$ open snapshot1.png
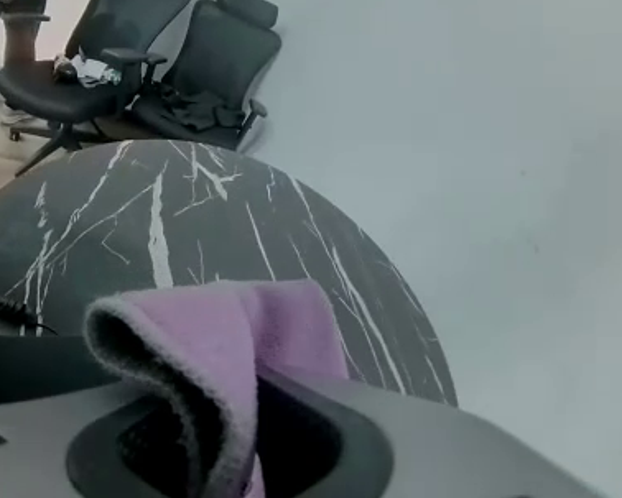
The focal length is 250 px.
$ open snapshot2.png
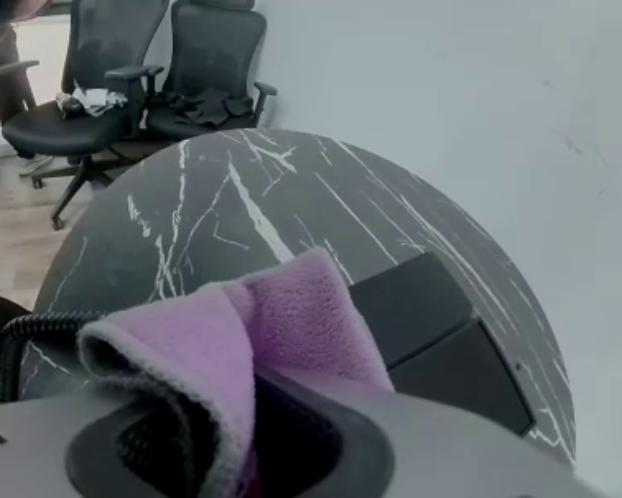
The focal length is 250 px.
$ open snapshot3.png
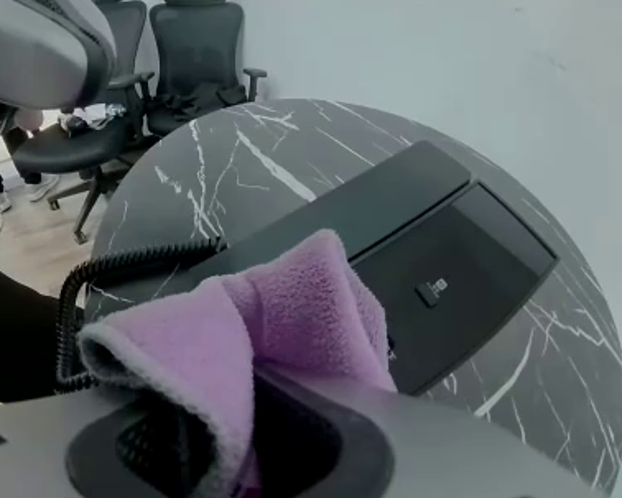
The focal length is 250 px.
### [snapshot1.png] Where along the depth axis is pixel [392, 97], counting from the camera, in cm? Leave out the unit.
71.3

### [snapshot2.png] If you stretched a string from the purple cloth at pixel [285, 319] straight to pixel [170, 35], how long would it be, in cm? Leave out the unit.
151.5

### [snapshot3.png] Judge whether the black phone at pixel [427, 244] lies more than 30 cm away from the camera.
no

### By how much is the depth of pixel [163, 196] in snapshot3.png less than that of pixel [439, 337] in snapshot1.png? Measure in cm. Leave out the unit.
34.7

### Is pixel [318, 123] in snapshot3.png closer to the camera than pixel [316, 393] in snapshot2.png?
no

